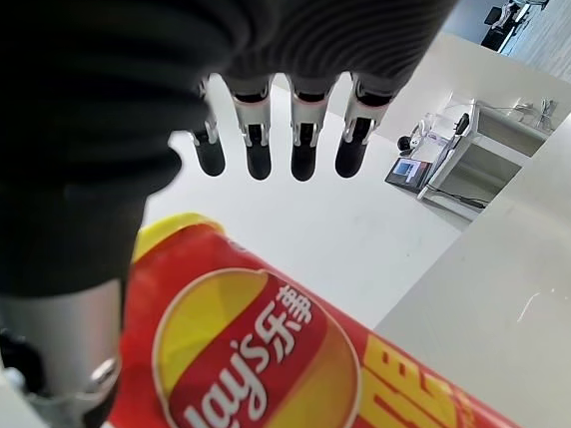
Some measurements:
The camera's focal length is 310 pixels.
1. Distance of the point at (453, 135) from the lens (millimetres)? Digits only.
1464
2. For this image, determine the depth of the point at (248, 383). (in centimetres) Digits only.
15.1
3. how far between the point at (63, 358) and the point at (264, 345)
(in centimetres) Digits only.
10.0
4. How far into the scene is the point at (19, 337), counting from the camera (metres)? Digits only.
0.075
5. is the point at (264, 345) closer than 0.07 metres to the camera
No
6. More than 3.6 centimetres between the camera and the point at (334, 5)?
Yes
